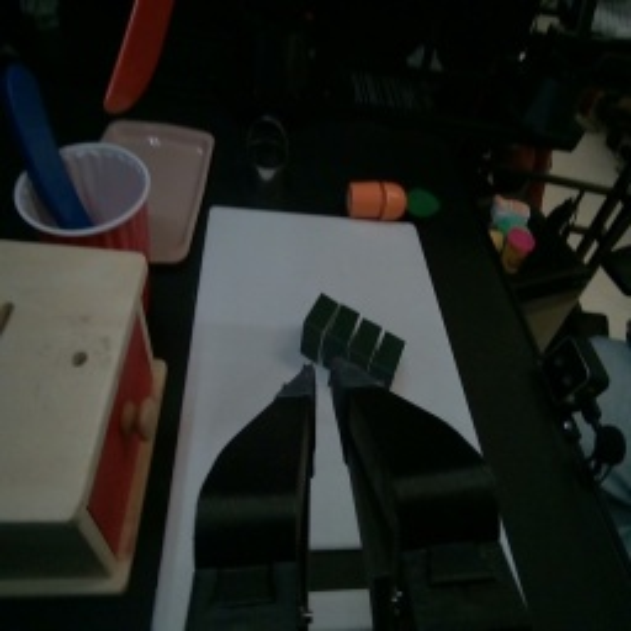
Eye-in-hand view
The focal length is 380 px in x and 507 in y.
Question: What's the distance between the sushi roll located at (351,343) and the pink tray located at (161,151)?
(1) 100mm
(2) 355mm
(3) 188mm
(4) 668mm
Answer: 2

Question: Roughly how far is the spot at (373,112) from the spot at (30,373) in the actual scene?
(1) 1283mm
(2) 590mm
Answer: 2

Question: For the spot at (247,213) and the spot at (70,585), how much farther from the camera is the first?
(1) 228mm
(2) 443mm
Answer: 1

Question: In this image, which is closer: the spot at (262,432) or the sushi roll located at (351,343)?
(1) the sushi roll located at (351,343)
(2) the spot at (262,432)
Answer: 2

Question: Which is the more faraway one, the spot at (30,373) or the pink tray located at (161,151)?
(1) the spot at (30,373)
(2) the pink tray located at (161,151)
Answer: 2

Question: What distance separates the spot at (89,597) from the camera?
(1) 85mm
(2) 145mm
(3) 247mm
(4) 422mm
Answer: 3

